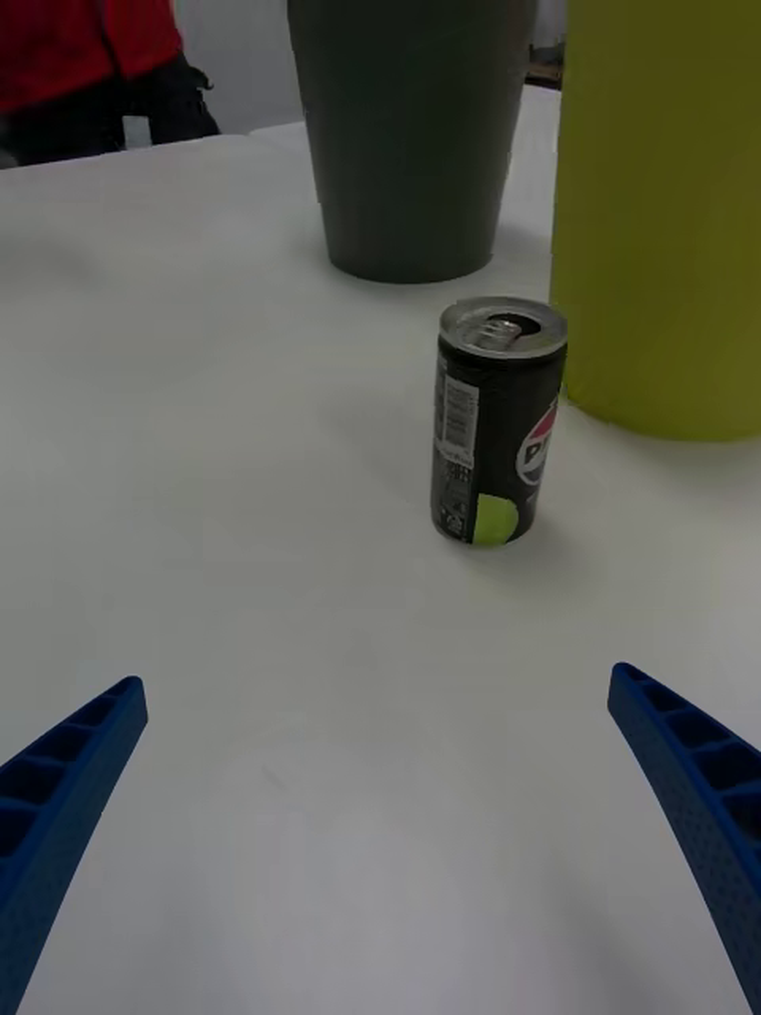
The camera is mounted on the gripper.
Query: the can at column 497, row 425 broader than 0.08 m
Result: no
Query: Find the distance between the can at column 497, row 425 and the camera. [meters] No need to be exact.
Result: Looks like 0.25 m.
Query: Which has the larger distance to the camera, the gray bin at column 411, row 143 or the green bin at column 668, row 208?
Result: The gray bin is more distant.
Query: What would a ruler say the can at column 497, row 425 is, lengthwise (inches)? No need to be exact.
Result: It comes to about 4 in.
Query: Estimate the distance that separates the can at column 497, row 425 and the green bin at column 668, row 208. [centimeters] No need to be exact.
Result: I get 14 cm.
